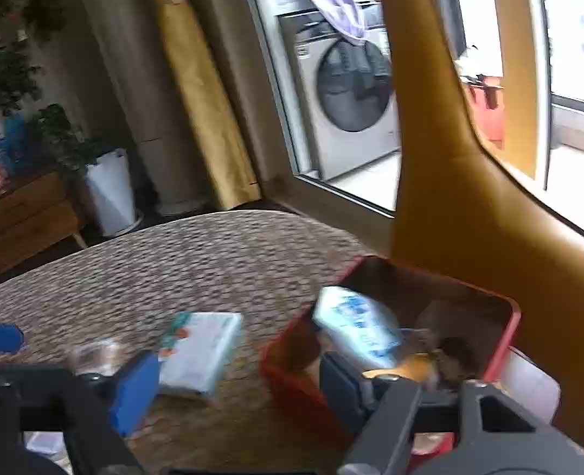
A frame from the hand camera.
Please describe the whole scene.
An open red box with several items inside sits on a speckled brown and grey surface, with a few more items lying to its left. Behind it are curtains, a potted plant and a white front-loading washing machine. Dark gripper parts show along the bottom edge.
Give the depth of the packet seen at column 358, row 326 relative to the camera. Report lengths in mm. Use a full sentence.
The distance from the camera to the packet seen at column 358, row 326 is 372 millimetres.
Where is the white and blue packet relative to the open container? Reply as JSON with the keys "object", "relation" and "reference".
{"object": "white and blue packet", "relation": "in", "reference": "open container"}
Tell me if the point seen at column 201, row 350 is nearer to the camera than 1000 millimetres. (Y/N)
Y
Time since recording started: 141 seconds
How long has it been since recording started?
It has been 141 seconds since recording started.
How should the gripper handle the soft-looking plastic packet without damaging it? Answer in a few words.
Grip it gently, without squeezing hard.
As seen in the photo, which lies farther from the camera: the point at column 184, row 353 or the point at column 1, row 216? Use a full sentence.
Of the point at column 184, row 353 and the point at column 1, row 216, the camera is farther from the point at column 1, row 216.
